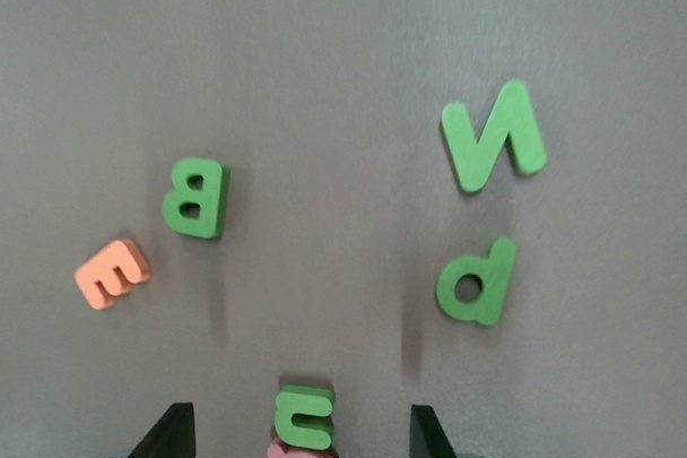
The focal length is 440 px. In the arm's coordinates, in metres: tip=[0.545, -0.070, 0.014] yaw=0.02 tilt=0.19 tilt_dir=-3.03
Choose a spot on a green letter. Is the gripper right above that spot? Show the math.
Green letter: pixel (303, 414)
Spot straight below the gripper: (311, 417)
Offset right in the image ≈ -0.005 m
Offset up in the image ≈ -0.003 m
Image right, in the arm's axes = (cos(yaw), sin(yaw)) = (cos(0.02), sin(0.02)) = (1.000, 0.020)
Image up, in the arm's axes = (-sin(yaw), cos(yaw)) = (-0.020, 1.000)
Move = offset right × image right + offset up × image up = -0.005 × (1.000, 0.020) + (-0.003) × (-0.020, 1.000) = (-0.005, -0.003) m
New position = tip + move = (0.545, -0.070) + (-0.005, -0.003) = (0.540, -0.073) m
Length of the move = √((-0.005)² + (-0.003)²) = 0.006 m
Lined up (within 0.02 m)? 0.006 < 0.02, so yes
